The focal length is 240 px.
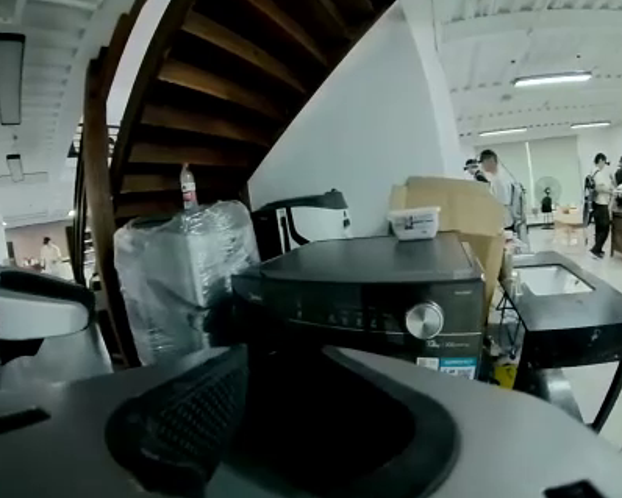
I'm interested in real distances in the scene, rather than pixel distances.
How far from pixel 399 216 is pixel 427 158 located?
1.132 metres

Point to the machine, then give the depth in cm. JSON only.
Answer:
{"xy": [380, 288], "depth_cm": 42.3}

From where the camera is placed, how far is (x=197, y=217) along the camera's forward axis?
863 millimetres

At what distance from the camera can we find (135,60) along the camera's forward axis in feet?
3.061

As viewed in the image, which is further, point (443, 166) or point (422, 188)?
point (443, 166)

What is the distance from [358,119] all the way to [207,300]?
5.424 feet

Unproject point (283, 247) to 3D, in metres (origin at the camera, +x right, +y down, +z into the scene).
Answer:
(-0.179, -0.009, 1.552)

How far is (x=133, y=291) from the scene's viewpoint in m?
0.921

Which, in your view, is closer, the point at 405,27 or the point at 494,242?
the point at 494,242

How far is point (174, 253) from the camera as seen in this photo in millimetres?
836

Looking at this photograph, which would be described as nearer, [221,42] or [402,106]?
[221,42]

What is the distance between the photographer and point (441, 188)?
1181 mm

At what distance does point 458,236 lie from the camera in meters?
0.712

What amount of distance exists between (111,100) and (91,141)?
1.125 ft

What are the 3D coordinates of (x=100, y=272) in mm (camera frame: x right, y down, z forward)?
(-1366, 180, 1201)

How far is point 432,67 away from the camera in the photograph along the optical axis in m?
1.584

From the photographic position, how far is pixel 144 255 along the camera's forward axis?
0.849 meters

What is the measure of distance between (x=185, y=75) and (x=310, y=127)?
3.582 feet
